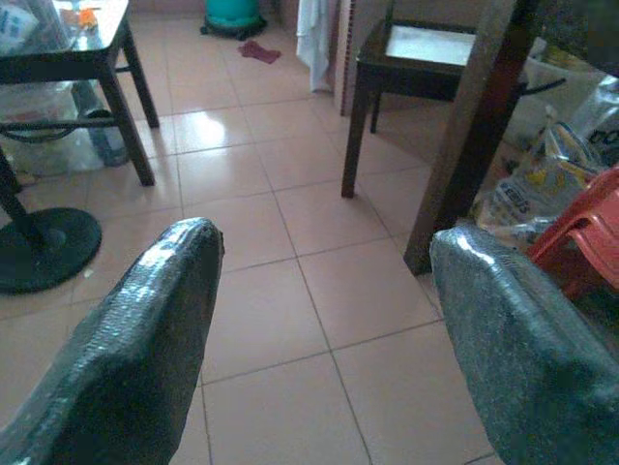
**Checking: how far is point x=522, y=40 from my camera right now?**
0.550 m.

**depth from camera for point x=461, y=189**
0.777 m.

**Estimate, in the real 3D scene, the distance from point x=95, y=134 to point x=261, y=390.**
0.877 m.

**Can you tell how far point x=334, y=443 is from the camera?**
0.718 m.

